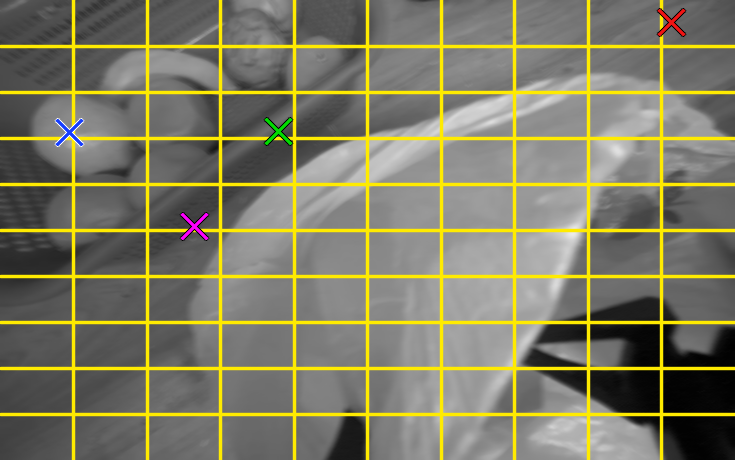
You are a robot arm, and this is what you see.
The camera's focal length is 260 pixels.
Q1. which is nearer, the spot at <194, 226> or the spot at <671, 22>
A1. It's the spot at <194, 226>.

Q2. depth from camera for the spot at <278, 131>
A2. Depth: 20.1 cm.

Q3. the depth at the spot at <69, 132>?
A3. 22.7 cm from the camera.

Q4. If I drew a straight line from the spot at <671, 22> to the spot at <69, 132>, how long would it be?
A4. Approximately 68.5 cm.

